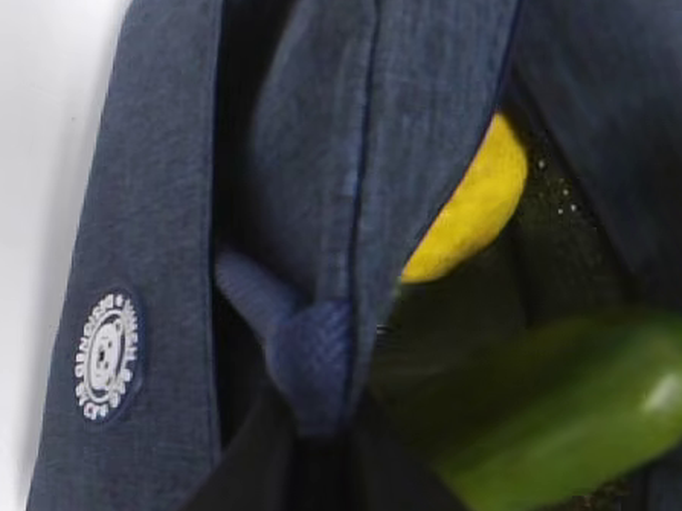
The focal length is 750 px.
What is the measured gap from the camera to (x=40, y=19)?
1.039ft

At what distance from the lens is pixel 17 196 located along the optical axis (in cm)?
30.2

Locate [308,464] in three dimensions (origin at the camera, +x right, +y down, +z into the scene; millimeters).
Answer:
(-4, 27, 98)

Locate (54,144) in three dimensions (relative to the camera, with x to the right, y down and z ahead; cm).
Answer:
(-12.0, -4.7, 30.9)

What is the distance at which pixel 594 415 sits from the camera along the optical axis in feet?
0.505

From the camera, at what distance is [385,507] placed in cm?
8.3

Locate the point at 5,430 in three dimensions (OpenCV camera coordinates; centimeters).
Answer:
(-12.9, 6.7, 28.6)

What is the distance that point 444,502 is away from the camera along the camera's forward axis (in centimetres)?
8.6

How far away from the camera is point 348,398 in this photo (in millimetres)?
108

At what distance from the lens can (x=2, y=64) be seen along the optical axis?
1.015ft

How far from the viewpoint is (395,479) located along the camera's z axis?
0.292 ft

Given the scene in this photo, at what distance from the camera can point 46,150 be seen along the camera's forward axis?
0.308 metres
